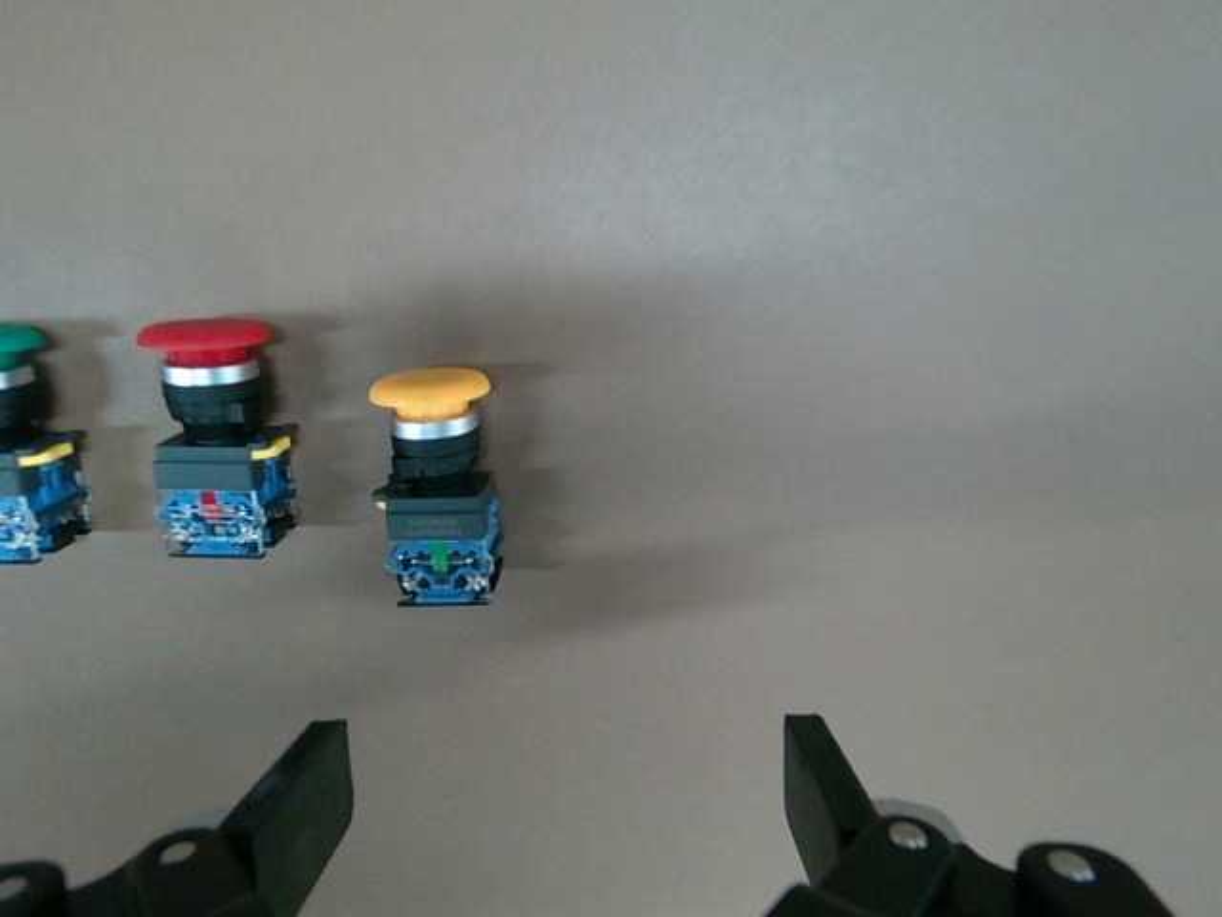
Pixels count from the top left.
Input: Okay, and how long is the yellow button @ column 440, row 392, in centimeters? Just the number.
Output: 3.7
